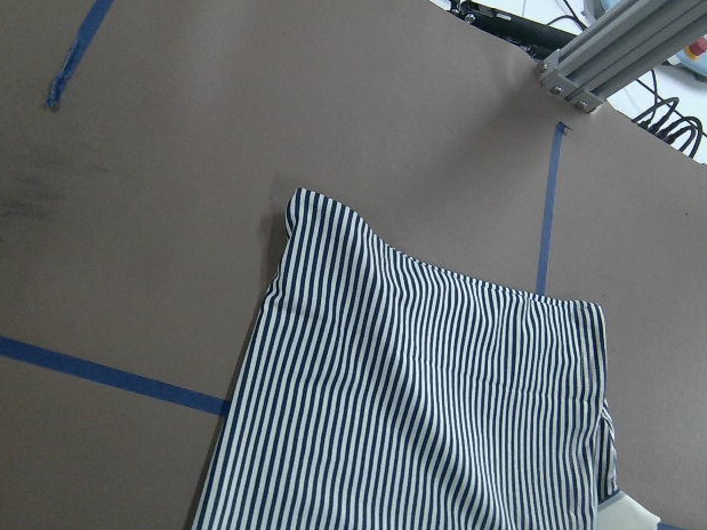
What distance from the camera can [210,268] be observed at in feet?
1.147

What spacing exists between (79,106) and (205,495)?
25.5 centimetres

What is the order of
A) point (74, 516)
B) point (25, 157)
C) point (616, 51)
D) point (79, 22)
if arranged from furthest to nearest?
point (616, 51) > point (79, 22) > point (25, 157) > point (74, 516)

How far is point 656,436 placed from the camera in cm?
47.5

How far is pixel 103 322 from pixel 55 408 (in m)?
0.053

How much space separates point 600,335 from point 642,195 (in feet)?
0.598

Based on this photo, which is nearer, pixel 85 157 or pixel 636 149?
pixel 85 157

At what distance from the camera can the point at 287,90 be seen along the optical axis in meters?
0.410

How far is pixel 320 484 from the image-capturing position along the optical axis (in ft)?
1.102

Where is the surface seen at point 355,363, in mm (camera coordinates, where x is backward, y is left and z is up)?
(-370, -2, -69)

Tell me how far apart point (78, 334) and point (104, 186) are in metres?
0.094

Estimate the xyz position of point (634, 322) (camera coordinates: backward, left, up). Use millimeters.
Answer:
(-501, -265, -54)

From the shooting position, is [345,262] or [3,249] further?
[345,262]

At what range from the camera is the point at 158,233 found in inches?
13.44

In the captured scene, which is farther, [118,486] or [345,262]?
[345,262]

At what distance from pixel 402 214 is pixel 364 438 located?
174mm

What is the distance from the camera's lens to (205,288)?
34.4cm

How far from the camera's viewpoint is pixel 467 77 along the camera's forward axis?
49.4cm

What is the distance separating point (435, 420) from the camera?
0.374 metres

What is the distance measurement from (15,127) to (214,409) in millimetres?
211

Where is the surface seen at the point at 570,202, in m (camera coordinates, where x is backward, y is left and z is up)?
(-0.507, -0.207, 0.059)

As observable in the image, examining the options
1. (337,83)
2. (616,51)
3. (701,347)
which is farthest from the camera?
(701,347)

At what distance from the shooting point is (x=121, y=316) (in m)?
0.319
